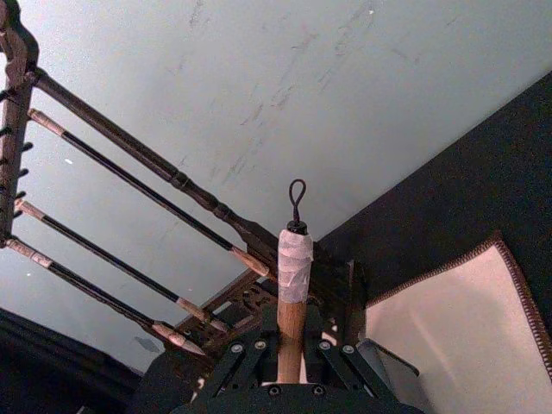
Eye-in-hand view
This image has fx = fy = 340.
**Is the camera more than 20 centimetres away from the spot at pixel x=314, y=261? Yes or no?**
Yes

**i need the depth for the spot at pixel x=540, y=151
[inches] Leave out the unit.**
10.0

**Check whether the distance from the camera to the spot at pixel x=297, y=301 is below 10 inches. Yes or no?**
Yes

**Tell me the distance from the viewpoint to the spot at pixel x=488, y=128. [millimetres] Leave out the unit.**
321

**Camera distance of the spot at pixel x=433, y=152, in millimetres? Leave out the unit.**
376

